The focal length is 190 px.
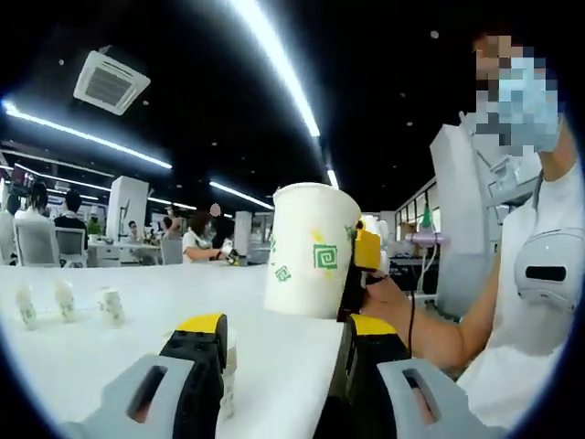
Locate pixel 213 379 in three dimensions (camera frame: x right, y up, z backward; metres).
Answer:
(-0.032, -0.062, -0.058)

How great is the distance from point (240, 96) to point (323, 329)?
2.688 metres

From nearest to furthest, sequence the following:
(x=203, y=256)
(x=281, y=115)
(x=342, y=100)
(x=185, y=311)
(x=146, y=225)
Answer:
(x=185, y=311), (x=203, y=256), (x=342, y=100), (x=281, y=115), (x=146, y=225)

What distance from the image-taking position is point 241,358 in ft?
0.912

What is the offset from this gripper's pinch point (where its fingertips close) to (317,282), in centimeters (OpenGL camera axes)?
(2.1, 1.3, -0.7)

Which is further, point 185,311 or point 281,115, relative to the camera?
point 281,115

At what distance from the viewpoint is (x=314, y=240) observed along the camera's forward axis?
136 millimetres

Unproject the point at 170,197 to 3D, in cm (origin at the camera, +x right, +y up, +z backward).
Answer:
(-378.5, 99.1, -517.3)

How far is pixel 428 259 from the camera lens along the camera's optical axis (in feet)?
7.395

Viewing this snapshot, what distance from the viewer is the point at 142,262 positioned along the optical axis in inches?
113.75

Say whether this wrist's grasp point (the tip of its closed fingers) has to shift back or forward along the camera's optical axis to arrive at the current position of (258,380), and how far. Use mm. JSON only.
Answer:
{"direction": "forward", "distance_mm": 98}

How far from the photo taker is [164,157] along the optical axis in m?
3.462

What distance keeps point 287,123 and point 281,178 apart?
6.981 ft

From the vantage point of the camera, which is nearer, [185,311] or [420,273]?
[185,311]

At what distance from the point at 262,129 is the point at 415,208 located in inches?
186.59

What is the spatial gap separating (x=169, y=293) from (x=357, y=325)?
69.7cm

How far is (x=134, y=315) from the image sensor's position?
0.334 meters

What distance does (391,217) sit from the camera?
622.4cm

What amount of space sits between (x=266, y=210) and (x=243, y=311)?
5.268m

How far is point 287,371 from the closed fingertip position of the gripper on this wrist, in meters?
0.220

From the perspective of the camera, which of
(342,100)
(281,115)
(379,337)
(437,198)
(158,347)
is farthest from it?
(437,198)

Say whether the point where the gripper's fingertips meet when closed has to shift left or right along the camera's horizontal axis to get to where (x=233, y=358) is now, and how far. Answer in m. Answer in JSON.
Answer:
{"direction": "left", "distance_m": 0.052}

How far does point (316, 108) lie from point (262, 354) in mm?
2743

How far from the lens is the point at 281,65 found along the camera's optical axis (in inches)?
53.94

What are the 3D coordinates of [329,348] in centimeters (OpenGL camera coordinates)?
(7.6, -23.8, -32.6)

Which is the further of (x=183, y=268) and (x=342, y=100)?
(x=342, y=100)

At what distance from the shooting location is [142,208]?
4388 millimetres
